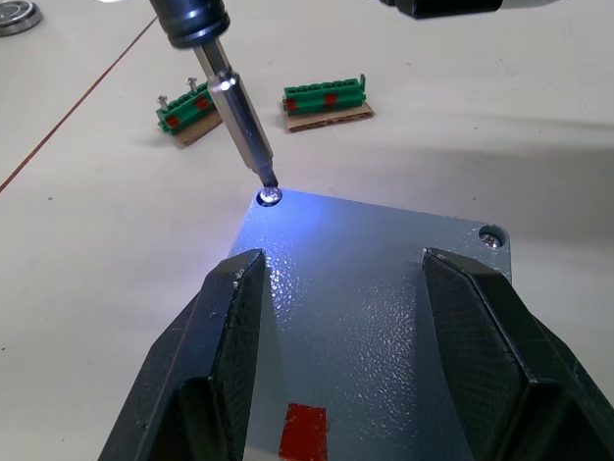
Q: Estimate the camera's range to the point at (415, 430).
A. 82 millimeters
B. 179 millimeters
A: A
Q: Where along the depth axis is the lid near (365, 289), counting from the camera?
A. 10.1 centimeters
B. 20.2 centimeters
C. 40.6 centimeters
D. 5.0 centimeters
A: A
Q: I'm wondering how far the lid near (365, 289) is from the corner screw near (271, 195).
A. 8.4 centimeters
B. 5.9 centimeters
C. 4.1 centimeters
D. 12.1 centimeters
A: C
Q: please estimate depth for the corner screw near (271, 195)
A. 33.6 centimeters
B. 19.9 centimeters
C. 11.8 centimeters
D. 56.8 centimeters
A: C
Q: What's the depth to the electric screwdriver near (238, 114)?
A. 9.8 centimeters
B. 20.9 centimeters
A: A
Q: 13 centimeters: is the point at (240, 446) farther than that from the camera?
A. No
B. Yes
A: A
